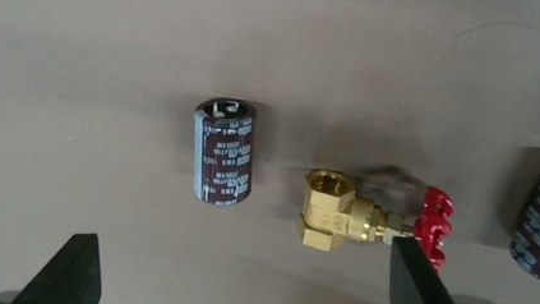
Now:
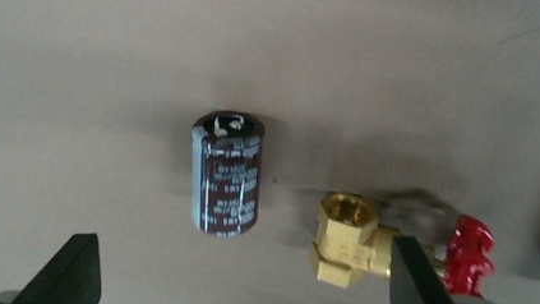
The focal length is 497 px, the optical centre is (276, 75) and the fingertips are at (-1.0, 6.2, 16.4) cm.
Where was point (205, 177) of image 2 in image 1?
[205, 153]
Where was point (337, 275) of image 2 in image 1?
[320, 240]
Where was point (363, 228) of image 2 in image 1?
[341, 197]
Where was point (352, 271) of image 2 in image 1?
[333, 236]
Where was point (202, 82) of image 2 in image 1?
[202, 72]
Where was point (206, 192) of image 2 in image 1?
[206, 165]
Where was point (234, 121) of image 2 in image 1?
[230, 106]
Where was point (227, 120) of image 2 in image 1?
[224, 105]
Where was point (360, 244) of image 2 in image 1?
[339, 212]
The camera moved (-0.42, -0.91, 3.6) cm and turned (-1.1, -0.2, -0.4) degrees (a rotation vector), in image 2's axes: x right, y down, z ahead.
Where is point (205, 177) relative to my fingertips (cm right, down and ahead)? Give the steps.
Match in image 1: (205, 153)
Lens distortion: small
Corrected for the turn = (205, 153) rotated by (1.1, 0.2, 0.4) degrees = (206, 143)
Disparity in y = 143 − 177 = -34 px
Pixels from centre = 143 − 75 = 68 px
Depth = (focal length × move down − pixels from centre × move ahead) ÷ disparity = (497 × (-0.91) − 68 × 3.6) ÷ (-34) = (-452.27 − 244.8) ÷ (-34) = -697.07 ÷ (-34) = 20.5 cm
Right of the camera = (x − centre x) × depth ÷ focal length = (205 − 276) × 20.5 ÷ 497 = -2.9 cm
Down from the camera = (y − centre y) × depth ÷ focal length = (177 − 75) × 20.5 ÷ 497 = 4.2 cm
Offset = (right, down, depth) − fingertips = (-2.9, 4.2, 20.5) − (-1.0, 6.2, 16.4) = (-1.9, -2.0, 4.1) cm
Between the fingers? no
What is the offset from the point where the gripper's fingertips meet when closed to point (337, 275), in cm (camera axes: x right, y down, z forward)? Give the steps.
Match in image 1: (320, 240)
Lens distortion: small
Corrected for the turn = (320, 240) rotated by (1.1, 0.2, 0.4) degrees = (320, 230)
Disparity in y = 230 − 275 = -45 px
Pixels from centre = 230 − 75 = 155 px
Depth = (focal length × move down − pixels from centre × move ahead) ÷ disparity = (497 × (-0.91) − 155 × 3.6) ÷ (-45) = (-452.27 − 558) ÷ (-45) = -1010.27 ÷ (-45) = 22.5 cm
Right of the camera = (x − centre x) × depth ÷ focal length = (337 − 276) × 22.5 ÷ 497 = 2.8 cm
Down from the camera = (y − centre y) × depth ÷ focal length = (275 − 75) × 22.5 ÷ 497 = 9.1 cm
Offset = (right, down, depth) − fingertips = (2.8, 9.1, 22.5) − (-1.0, 6.2, 16.4) = (3.8, 2.9, 6.1) cm
Between the fingers? no
